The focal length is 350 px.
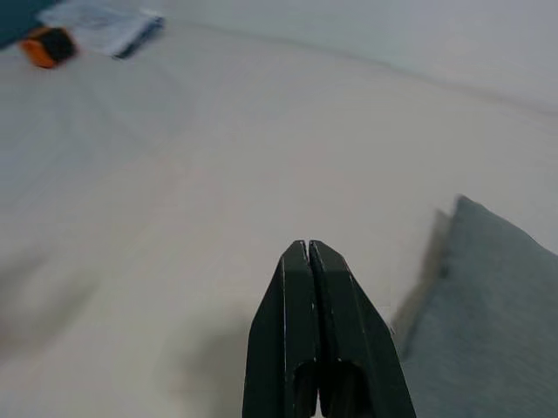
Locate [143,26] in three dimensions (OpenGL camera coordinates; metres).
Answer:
(-0.314, 0.422, -0.838)

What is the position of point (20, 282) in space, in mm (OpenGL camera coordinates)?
(-282, -85, -393)

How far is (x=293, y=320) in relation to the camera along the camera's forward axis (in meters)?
0.072

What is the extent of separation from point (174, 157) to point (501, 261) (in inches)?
17.12

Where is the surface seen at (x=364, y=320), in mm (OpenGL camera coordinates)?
(18, -24, -74)

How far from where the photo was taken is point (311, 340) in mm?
69

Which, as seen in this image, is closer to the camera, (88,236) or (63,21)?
(88,236)

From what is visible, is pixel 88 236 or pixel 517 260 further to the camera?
pixel 88 236

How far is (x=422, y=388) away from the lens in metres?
0.266

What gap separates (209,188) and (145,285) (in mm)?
158

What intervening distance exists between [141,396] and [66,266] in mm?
177

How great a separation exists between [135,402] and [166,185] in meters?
0.270

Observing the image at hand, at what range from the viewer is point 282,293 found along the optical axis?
3.12 inches

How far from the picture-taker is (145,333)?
355mm

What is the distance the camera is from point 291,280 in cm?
8.2

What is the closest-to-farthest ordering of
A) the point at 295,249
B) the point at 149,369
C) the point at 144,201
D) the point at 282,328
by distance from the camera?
1. the point at 282,328
2. the point at 295,249
3. the point at 149,369
4. the point at 144,201

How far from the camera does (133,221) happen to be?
448 millimetres

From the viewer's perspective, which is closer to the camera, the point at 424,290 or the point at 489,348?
the point at 489,348

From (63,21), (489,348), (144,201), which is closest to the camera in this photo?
(489,348)

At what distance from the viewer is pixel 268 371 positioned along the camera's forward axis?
0.214 feet

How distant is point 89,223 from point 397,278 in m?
0.383

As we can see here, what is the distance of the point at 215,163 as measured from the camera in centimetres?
52.5

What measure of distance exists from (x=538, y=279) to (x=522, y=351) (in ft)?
0.264
